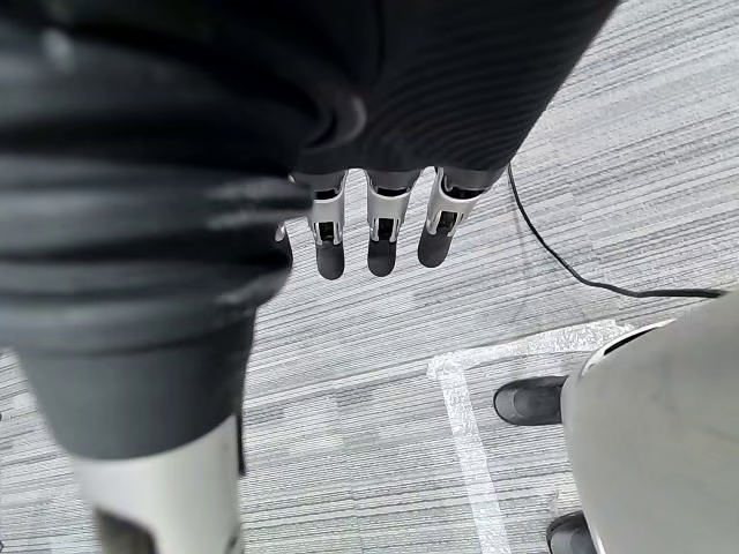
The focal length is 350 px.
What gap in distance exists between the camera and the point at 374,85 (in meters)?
0.056

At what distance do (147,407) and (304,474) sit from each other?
661 millimetres

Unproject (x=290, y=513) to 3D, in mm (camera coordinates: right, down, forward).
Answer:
(-125, 398, 629)

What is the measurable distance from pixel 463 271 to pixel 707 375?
0.465 m

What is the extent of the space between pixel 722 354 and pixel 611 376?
4.1cm

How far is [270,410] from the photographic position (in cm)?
67.6

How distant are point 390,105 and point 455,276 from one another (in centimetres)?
55.6

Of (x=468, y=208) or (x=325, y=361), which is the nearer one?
(x=468, y=208)

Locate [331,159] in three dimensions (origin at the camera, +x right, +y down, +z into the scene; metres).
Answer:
(-0.006, -0.028, 0.074)

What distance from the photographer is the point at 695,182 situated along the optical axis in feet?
1.659

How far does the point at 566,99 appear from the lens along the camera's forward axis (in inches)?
22.51

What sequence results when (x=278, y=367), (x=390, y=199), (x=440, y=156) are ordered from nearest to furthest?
(x=440, y=156)
(x=390, y=199)
(x=278, y=367)

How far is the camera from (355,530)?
0.586m

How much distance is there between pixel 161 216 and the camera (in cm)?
4.5

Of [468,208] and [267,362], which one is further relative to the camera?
[267,362]

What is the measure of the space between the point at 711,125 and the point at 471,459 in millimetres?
619

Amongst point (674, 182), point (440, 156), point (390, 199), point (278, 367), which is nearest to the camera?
point (440, 156)

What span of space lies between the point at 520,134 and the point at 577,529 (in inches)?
23.98

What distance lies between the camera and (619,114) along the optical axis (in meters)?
0.545

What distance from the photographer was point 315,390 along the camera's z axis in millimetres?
648

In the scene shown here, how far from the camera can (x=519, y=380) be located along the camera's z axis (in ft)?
1.762

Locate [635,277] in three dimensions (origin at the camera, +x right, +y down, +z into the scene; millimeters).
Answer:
(406, -22, 512)
